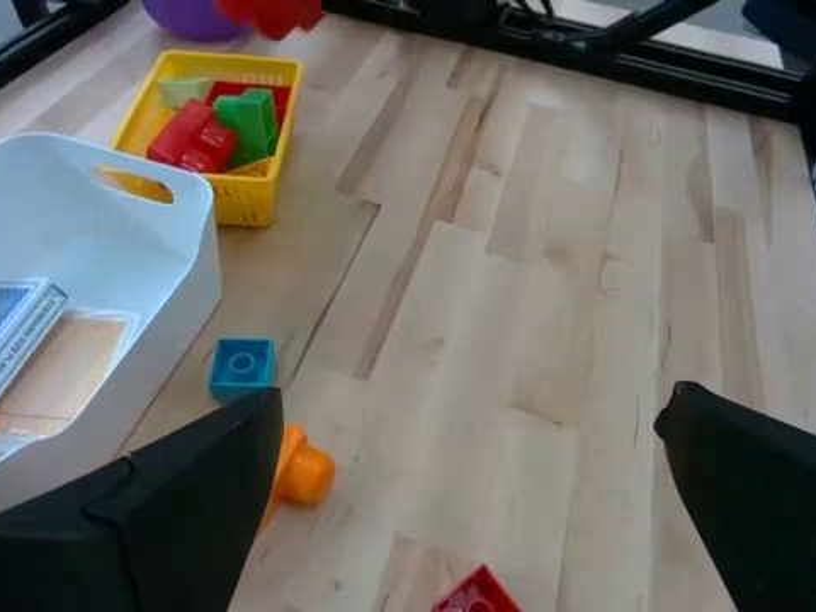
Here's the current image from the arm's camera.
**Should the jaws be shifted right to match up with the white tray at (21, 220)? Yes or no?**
No.

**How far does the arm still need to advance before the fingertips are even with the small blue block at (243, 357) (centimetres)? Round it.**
About 19 cm.

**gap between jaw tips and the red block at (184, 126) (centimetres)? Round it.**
34 cm from the fingertips.

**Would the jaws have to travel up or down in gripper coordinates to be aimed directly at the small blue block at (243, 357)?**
It's down in the gripper's frame.

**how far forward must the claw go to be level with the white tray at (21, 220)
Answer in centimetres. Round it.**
The white tray at (21, 220): 25 cm.

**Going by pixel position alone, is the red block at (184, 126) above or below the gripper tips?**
The red block at (184, 126) appears above the gripper tips in the image.

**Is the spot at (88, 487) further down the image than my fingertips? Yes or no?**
Yes.

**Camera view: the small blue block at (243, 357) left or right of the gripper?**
The small blue block at (243, 357)? left.

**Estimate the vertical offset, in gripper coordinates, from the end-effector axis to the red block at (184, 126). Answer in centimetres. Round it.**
The gripper should go 5 cm up.

